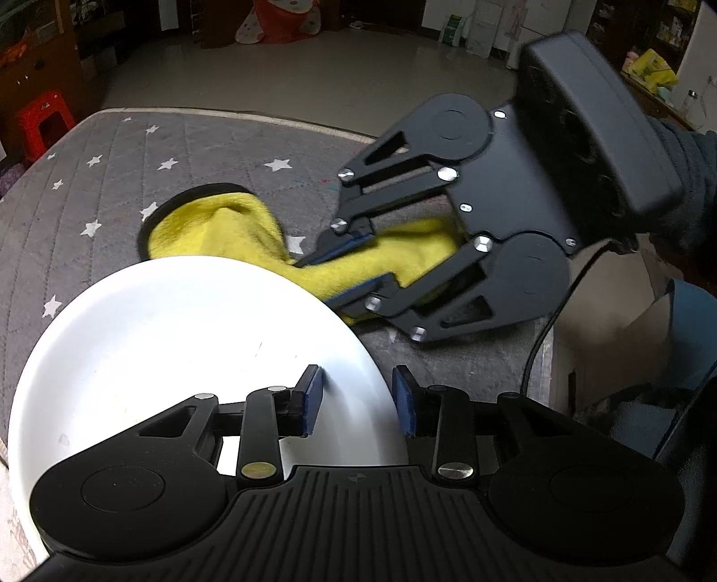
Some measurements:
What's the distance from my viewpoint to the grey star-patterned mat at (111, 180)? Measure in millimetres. 281 millimeters
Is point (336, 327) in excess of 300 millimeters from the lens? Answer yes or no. no
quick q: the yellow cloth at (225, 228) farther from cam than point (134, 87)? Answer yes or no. no
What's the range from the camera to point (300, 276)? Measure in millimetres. 178 millimeters
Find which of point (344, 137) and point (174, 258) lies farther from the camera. point (344, 137)
